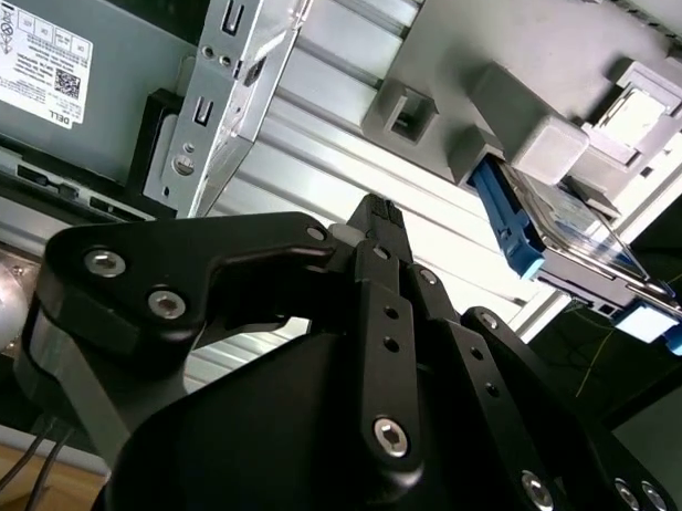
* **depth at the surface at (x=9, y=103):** 7.6 in.
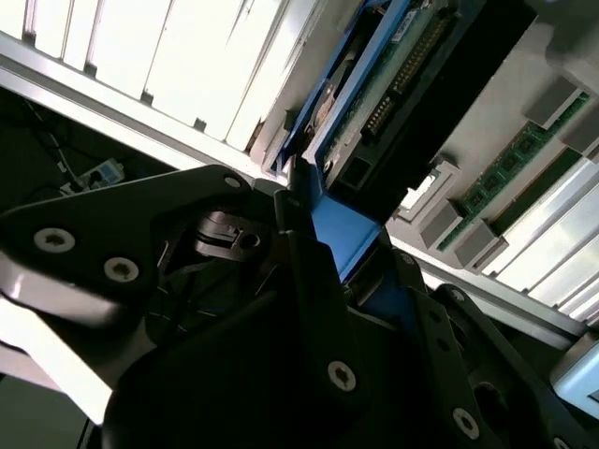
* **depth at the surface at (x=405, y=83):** 4.2 in.
